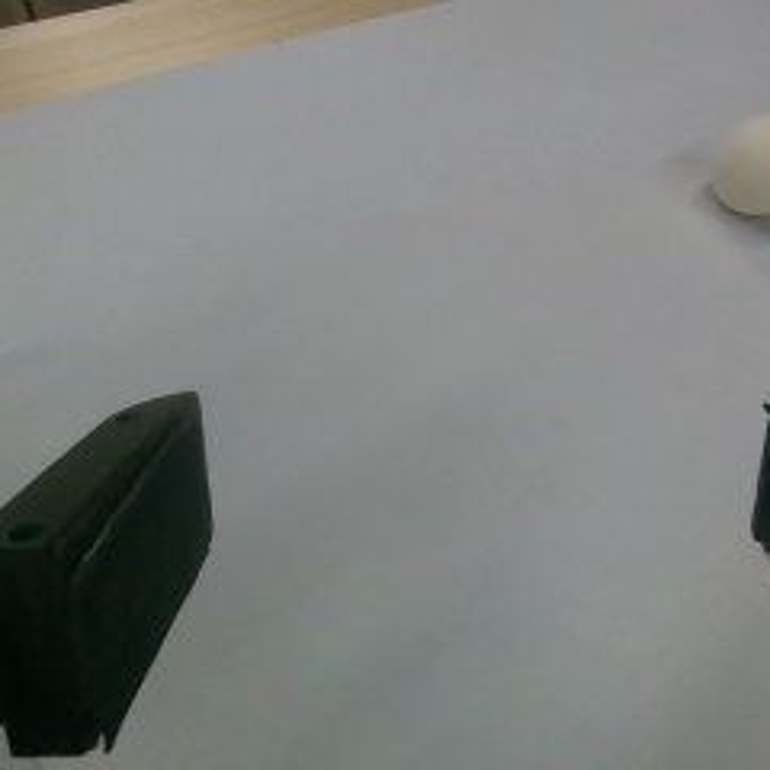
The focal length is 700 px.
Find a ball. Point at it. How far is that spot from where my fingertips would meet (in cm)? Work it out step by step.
Where the fingertips would meet: at (473, 431), depth ≈ 11.4 cm
Ball: at (765, 162), depth ≈ 26.8 cm
Ahead = object depth - fingertip depth = 26.8 - 11.4 = 15.4 cm
Right of the fingertips ≈ 12.6 cm
Down from the fingertips ≈ -9.4 cm
Total distance = √(ahead² + right² + down²) = √(15.4² + 12.6² + (-9.4)²) = 22.0 cm
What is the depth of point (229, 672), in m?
0.172
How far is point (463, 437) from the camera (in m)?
0.217
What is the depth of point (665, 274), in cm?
26.9
